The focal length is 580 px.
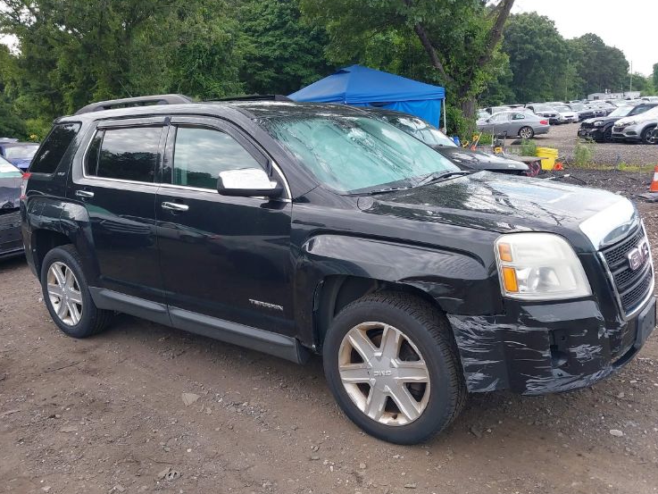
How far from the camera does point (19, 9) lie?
57.8ft

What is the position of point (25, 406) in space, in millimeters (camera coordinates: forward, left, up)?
(3849, 2028, -1068)

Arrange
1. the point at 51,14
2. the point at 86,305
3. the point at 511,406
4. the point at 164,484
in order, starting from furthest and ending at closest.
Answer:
the point at 51,14 > the point at 86,305 > the point at 511,406 > the point at 164,484

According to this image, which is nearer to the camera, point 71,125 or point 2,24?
point 71,125

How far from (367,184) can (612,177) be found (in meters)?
10.9

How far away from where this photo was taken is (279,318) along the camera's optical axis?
3.45 m

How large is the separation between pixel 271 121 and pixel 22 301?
4.06 metres

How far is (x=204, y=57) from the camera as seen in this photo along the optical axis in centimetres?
2725

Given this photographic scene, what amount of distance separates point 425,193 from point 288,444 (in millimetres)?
1642

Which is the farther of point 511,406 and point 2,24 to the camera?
point 2,24

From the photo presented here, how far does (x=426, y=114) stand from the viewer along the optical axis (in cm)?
1565

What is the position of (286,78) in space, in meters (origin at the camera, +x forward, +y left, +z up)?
(34.52, 2.55, 10.04)

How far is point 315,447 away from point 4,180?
694cm

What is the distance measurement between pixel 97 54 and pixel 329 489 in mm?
17121

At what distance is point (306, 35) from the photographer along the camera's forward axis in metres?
33.9

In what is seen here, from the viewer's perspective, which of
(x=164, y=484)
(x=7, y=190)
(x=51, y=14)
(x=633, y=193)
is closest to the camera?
(x=164, y=484)

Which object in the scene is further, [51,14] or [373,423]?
[51,14]

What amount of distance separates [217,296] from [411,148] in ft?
5.77

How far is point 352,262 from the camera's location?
119 inches

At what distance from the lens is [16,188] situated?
7.88m

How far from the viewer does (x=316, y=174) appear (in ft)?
11.1

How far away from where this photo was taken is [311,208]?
3225 mm

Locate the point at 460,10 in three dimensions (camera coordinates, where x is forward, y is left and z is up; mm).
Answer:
(16017, -3623, 6530)
